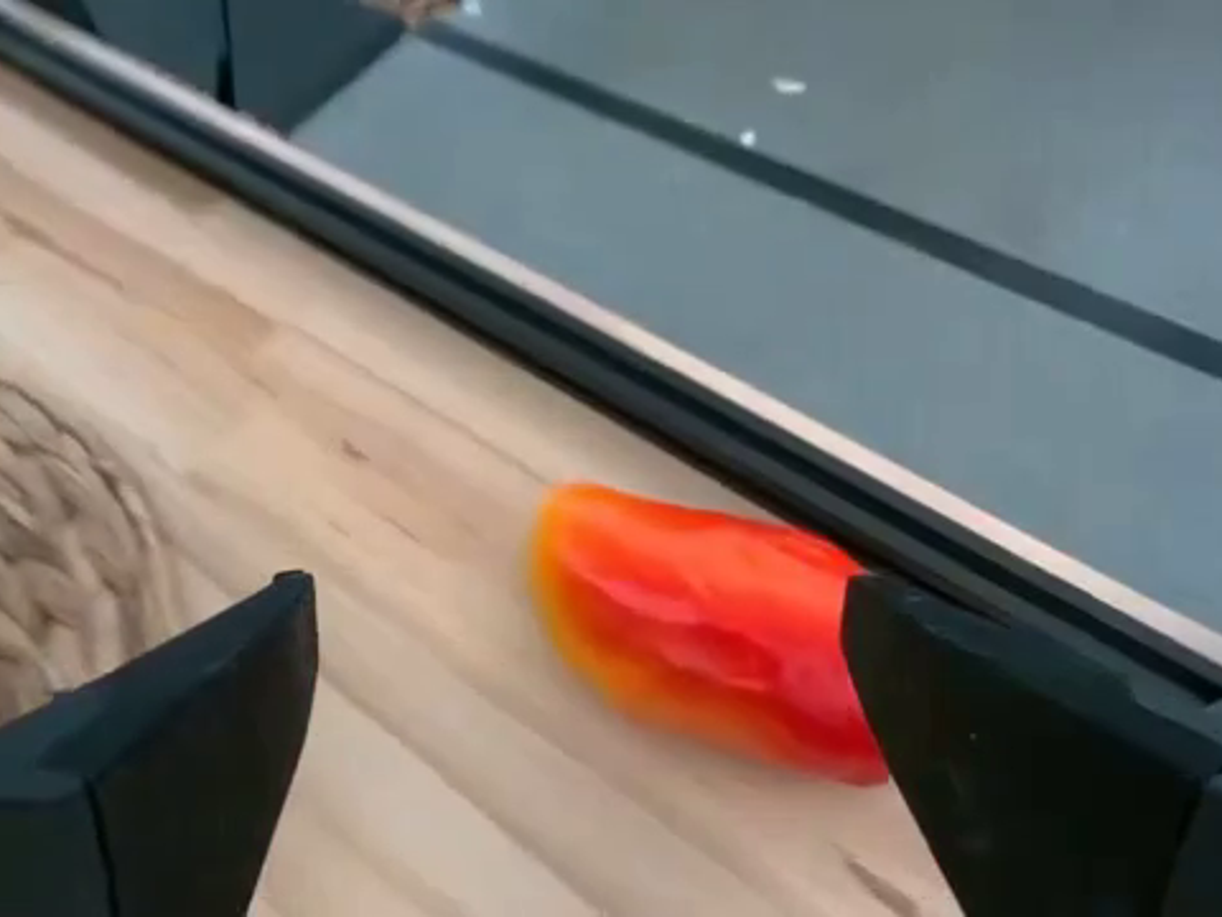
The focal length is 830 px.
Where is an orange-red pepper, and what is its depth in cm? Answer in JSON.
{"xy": [711, 627], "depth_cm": 22.0}
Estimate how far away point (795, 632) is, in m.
0.21
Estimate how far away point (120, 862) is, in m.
0.06
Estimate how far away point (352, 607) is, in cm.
28.3
